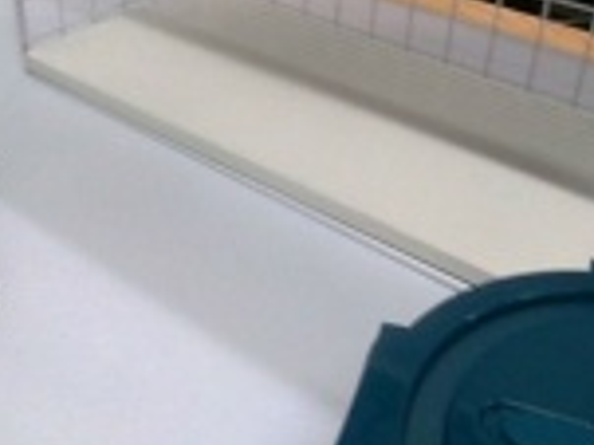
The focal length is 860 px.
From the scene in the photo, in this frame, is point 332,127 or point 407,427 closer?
point 407,427

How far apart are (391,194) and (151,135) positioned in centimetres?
13.2

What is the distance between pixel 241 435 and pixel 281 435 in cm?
1.3

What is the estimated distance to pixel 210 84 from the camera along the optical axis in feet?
1.493

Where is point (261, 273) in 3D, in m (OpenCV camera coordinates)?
(-0.015, 0.020, 0.351)

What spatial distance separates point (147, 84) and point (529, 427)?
1.005ft

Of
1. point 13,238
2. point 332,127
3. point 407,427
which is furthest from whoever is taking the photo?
point 332,127

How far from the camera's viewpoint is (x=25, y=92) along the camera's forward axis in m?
0.463

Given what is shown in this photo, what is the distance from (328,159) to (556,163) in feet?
0.351

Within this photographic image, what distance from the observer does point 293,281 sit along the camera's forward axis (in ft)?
1.141

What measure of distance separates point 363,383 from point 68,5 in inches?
17.01

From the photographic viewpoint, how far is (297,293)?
1.122ft

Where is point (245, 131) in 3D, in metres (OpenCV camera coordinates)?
(-0.025, -0.045, 0.416)

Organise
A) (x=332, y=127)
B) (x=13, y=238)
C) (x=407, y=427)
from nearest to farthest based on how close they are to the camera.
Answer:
(x=407, y=427), (x=13, y=238), (x=332, y=127)

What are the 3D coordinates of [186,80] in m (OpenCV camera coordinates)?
(-0.060, -0.077, 0.457)

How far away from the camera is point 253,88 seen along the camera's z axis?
0.454 metres

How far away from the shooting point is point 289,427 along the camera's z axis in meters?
0.289

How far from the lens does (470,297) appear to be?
238mm

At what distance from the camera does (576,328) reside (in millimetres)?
231

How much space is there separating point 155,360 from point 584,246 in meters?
0.178

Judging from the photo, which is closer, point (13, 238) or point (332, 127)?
point (13, 238)

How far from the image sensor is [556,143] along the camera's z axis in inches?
16.55
